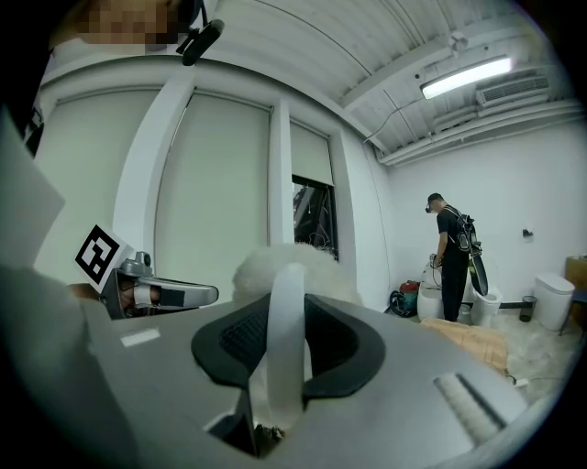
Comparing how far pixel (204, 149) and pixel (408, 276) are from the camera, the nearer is pixel (204, 149).
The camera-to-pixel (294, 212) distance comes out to 59 in.
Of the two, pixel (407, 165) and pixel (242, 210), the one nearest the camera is pixel (242, 210).
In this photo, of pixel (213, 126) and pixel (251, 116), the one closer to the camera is pixel (213, 126).
